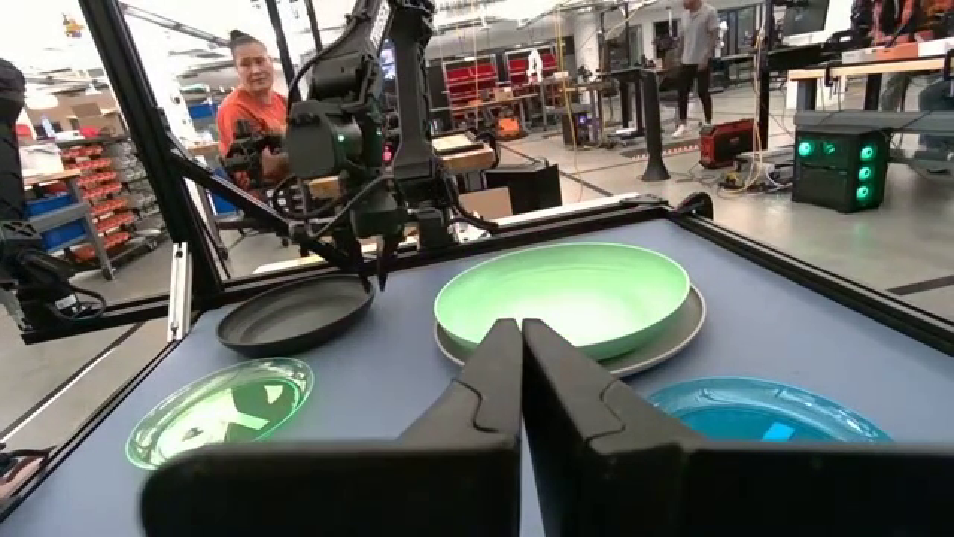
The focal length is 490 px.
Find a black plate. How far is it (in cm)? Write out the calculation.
Pixel: (295, 315)
Endpoints: (221, 342), (373, 291)
Size in pixels = sqrt((373 - 221)^2 + (342 - 291)^2) = 160 px
Physical size: about 18.8 cm
Distance from the camera = focal length * physical size / size in pixels = 490 * 18.8 / 160 = 57.6 cm
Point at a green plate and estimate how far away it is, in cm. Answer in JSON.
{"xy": [604, 290], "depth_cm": 54.4}
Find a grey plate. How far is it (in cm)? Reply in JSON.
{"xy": [661, 349], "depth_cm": 39.6}
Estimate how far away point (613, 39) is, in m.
4.46
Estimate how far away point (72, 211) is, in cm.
372.0
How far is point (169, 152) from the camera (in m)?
0.66
